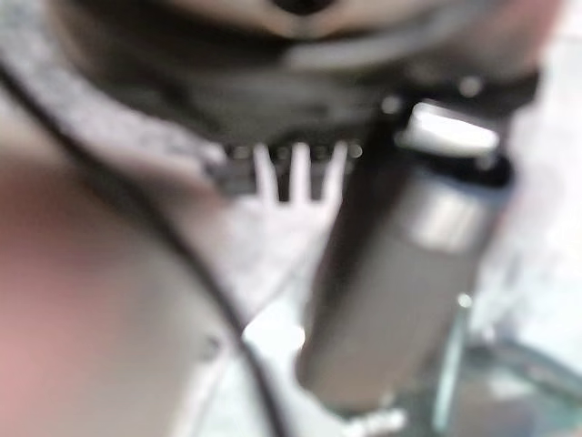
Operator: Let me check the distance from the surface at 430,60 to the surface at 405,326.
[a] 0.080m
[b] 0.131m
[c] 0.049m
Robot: c
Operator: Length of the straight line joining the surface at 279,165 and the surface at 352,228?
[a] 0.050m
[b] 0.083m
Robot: b
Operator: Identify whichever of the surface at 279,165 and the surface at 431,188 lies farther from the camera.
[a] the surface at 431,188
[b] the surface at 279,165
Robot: b
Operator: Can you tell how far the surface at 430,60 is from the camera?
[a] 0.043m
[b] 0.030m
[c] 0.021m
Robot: a
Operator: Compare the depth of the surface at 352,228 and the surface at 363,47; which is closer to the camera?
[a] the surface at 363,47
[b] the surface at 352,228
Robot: a
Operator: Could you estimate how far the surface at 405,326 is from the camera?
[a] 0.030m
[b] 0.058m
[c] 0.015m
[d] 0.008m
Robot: b
